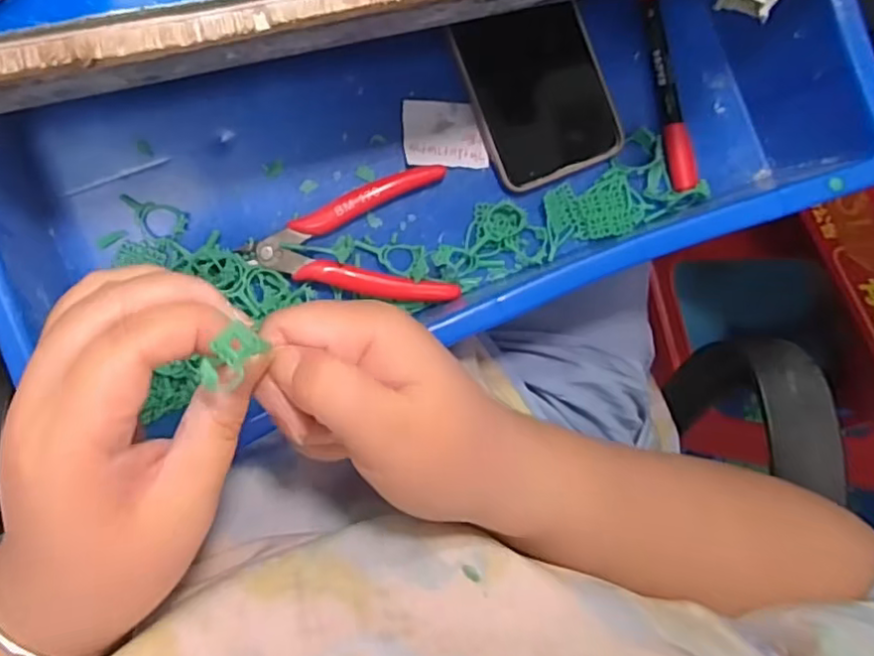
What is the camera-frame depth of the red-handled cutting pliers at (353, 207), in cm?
34.7
